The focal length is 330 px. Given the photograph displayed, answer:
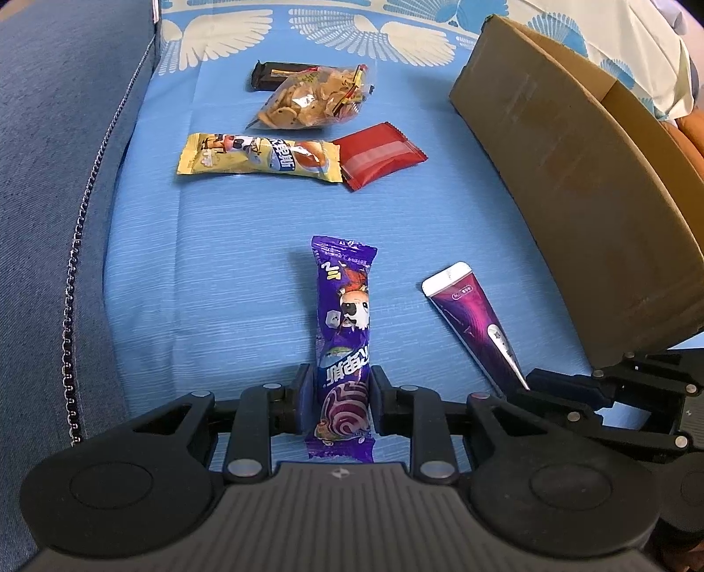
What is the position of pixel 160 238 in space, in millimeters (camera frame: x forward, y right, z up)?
(192, -122, 37)

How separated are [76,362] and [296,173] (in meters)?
0.19

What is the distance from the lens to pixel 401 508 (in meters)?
0.05

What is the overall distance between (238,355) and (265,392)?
3.10 inches

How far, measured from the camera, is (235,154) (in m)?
0.20

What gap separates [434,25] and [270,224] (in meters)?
0.51

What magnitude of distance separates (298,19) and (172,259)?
425 millimetres

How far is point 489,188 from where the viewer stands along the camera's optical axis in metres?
0.27

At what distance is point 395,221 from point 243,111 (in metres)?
0.17

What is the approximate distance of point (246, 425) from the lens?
0.08m

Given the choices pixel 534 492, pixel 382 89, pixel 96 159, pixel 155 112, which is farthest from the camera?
pixel 382 89

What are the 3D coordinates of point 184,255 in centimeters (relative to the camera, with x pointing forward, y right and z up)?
(18.9, -10.1, 2.4)

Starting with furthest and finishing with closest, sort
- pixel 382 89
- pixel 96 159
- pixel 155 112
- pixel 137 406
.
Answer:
pixel 382 89 → pixel 155 112 → pixel 96 159 → pixel 137 406

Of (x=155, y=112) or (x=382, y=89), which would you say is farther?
(x=382, y=89)

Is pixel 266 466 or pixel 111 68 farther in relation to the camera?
pixel 111 68

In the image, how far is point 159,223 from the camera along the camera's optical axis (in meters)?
0.20

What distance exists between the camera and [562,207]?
0.22 metres

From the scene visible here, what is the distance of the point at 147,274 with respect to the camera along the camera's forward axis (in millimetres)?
180

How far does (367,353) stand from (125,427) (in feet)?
0.35

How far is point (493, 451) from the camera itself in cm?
6.2

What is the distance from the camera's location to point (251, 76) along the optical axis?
0.940 feet

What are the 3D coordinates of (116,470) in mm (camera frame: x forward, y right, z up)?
(49, -48, -38)

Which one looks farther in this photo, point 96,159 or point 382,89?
point 382,89
